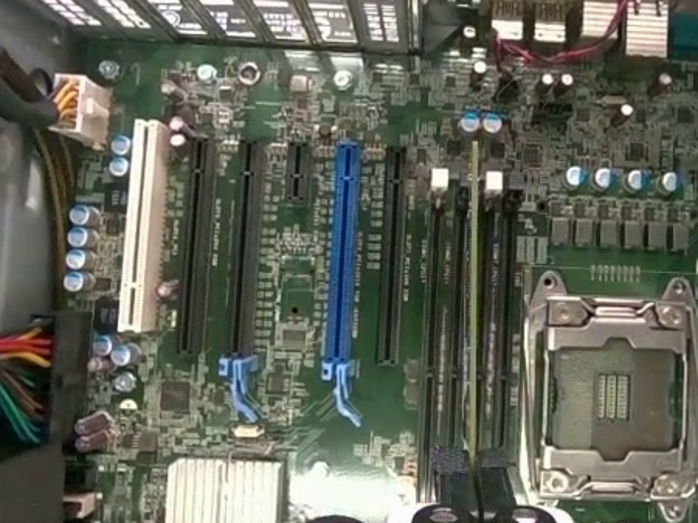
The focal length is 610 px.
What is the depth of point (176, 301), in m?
0.253
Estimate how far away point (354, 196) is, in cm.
25.4
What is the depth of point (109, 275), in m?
0.254
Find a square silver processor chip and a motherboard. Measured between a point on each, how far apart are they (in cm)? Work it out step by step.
Square silver processor chip: at (222, 503), depth: about 24.2 cm
Motherboard: at (354, 264), depth: about 25.7 cm
Offset in the image plane: about 10.8 cm
Depth offset = 25.7 - 24.2 = 1.5 cm
Straight-line distance = sqrt(offset in the image plane^2 + depth offset^2) = sqrt(10.8^2 + 1.5^2) = 10.9 cm
